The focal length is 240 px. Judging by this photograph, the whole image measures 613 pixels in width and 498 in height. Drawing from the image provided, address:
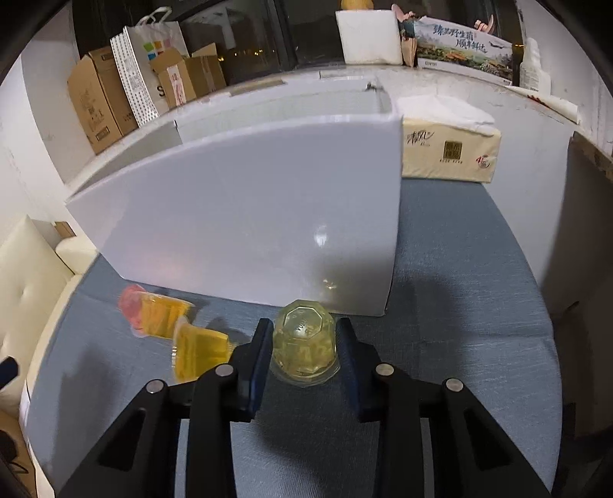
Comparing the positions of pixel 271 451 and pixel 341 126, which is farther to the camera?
pixel 271 451

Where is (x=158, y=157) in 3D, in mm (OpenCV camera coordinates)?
(-65, -48, 83)

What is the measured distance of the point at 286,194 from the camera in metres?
0.09

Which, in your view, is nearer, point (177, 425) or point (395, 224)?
point (177, 425)

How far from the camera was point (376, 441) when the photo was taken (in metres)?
0.10

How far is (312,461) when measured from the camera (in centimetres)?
9.3

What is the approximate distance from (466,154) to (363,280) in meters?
0.22

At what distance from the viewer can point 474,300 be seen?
134mm

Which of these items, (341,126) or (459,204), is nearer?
(341,126)

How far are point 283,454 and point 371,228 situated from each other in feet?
0.41

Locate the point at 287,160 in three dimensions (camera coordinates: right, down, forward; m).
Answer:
(-0.005, -0.035, 0.075)

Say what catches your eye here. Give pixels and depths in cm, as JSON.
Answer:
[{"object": "pale cup", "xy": [304, 344], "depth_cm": 11.5}, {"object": "white box", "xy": [249, 211], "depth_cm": 9.7}, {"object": "worktop", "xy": [459, 306], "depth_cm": 13.5}]

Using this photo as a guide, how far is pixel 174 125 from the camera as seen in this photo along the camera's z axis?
26.7 centimetres

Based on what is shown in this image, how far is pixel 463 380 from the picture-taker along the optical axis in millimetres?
103

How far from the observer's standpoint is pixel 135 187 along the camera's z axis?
9.8 centimetres

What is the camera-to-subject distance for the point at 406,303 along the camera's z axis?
14.6 centimetres

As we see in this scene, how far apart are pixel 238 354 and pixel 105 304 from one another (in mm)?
231
